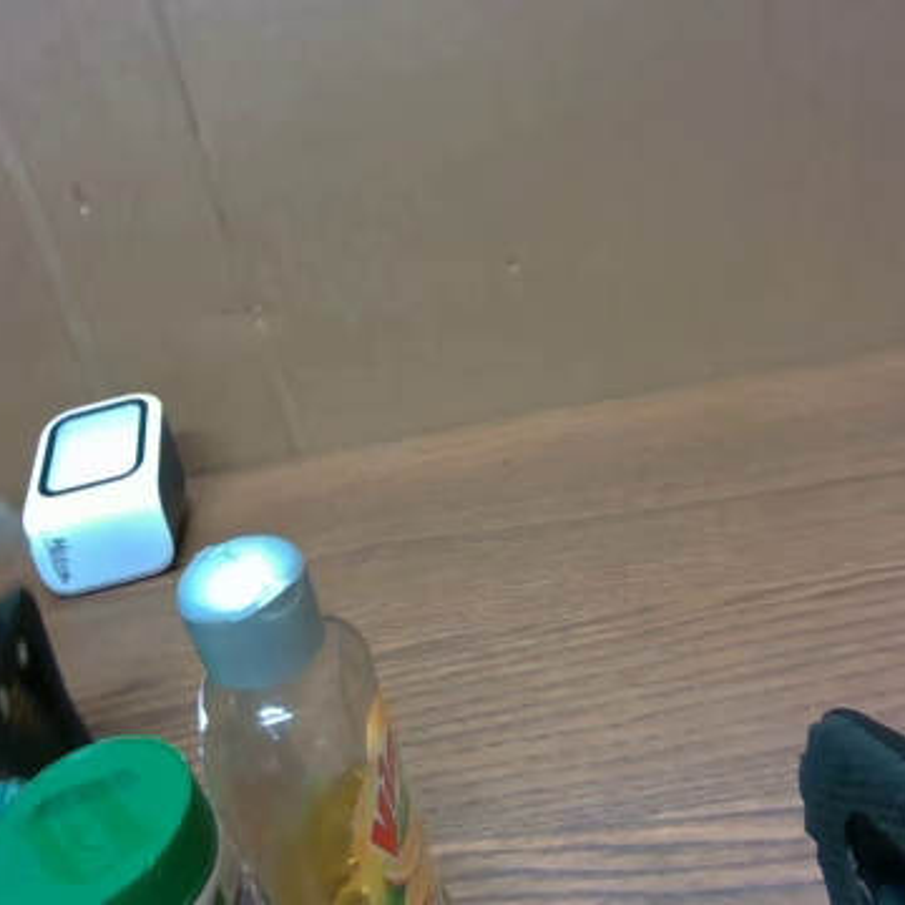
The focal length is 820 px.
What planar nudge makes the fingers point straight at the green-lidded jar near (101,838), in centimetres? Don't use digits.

left by nine centimetres, down by thirteen centimetres

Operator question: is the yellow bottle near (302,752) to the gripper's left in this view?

yes

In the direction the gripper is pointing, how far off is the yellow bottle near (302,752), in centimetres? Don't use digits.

seven centimetres

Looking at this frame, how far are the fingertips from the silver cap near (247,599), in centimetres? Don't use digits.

ten centimetres

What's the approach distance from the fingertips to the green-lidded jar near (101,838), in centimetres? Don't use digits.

nine centimetres

